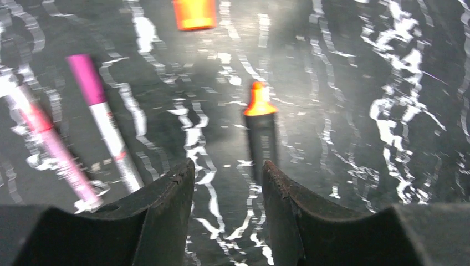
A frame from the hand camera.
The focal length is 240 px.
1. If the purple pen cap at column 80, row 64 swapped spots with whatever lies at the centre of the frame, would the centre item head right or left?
left
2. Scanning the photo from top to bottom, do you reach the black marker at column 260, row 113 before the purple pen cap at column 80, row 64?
no
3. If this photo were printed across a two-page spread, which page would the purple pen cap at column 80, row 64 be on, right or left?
left
